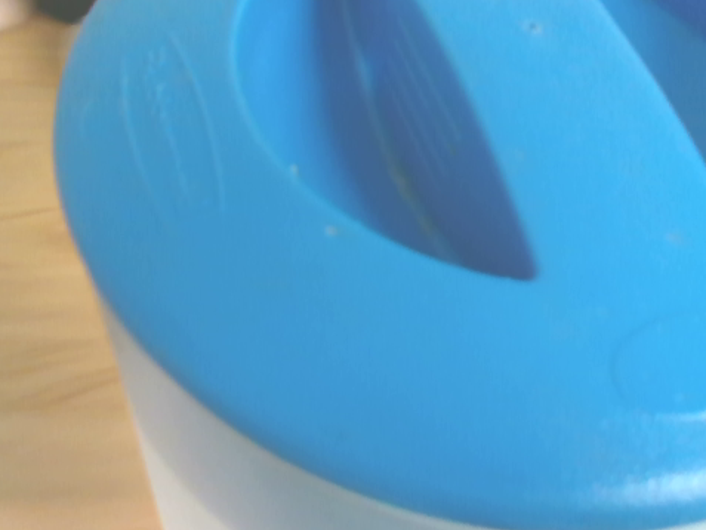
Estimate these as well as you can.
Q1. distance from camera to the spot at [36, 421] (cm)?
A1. Looks like 47.2 cm.

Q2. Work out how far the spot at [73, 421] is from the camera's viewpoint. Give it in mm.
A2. About 475 mm.

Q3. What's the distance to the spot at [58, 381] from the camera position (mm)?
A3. Roughly 486 mm from the viewpoint.

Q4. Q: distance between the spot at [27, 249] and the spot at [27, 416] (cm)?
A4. I'd say 10.7 cm.

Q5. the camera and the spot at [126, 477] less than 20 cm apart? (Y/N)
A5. N

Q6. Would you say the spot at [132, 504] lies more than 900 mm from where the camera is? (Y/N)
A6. N

